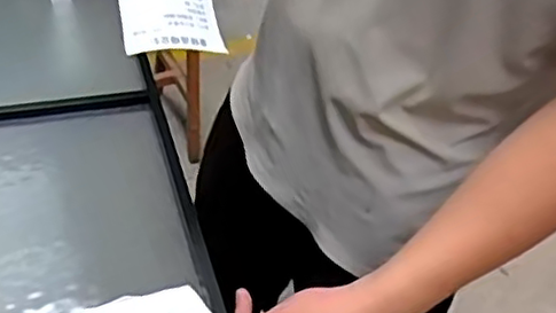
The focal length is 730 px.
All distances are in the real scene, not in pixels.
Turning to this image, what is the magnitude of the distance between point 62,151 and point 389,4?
39.0cm

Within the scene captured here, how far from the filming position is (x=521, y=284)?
1995mm

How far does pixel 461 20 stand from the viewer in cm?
66.8

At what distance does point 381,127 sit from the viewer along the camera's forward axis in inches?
29.53

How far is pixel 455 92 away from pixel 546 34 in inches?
3.79

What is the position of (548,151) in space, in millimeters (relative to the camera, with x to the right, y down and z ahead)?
(204, -4, 587)

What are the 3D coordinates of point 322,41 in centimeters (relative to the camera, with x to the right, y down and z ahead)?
(4.4, -11.7, 75.5)

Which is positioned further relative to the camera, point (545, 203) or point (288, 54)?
point (288, 54)

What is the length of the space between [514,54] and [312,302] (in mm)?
284

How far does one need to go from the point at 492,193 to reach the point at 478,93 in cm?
15.2

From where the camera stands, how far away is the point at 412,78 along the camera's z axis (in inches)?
28.36

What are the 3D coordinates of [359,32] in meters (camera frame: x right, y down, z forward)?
(0.078, -0.121, 0.726)

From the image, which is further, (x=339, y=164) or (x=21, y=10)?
(x=21, y=10)

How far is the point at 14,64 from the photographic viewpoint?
991mm

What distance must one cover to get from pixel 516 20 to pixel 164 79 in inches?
67.75

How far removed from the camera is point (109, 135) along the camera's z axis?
84.1cm

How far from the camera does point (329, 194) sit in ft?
2.80

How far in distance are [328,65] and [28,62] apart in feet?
1.57

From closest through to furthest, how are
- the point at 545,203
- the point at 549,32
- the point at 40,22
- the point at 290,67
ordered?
the point at 545,203 < the point at 549,32 < the point at 290,67 < the point at 40,22

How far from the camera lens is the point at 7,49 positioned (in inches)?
39.03

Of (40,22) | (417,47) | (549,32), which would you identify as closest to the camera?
(549,32)

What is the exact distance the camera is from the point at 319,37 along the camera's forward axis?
75.8cm
